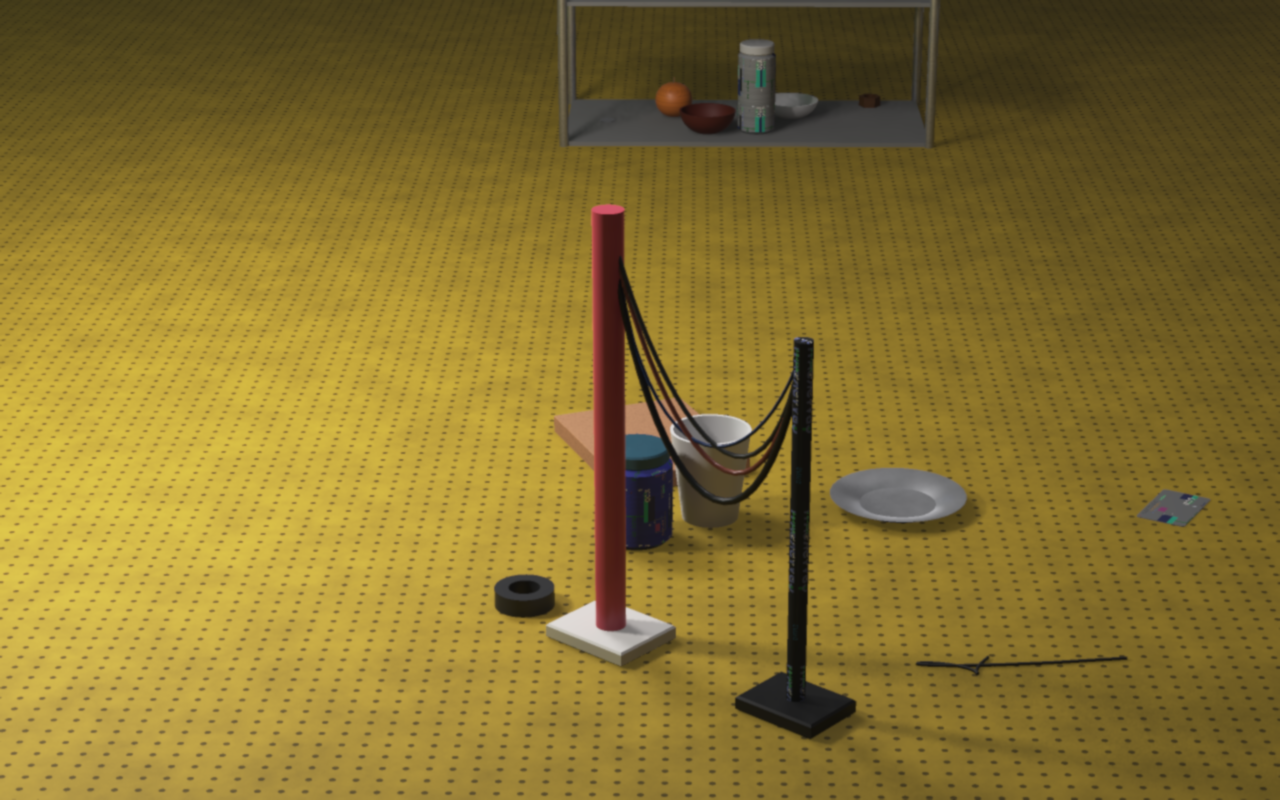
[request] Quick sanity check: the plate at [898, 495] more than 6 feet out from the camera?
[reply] yes
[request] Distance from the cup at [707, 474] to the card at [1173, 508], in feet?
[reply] 1.7 feet
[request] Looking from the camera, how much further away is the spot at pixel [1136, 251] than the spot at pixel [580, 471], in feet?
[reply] 2.4 feet
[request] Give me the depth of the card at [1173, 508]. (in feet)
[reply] 8.9 feet
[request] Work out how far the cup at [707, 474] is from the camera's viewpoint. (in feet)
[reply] 8.7 feet
